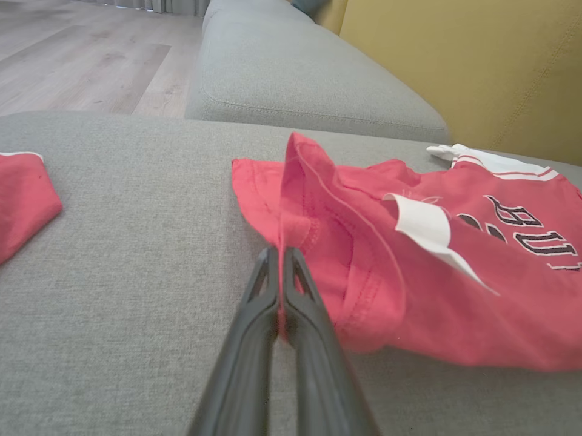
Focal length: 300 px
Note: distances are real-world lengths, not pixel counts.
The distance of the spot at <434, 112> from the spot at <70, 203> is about 0.73 meters.
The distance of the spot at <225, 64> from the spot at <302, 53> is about 0.23 meters.
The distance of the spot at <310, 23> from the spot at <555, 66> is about 1.11 meters.
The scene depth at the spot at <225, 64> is 0.63 meters.
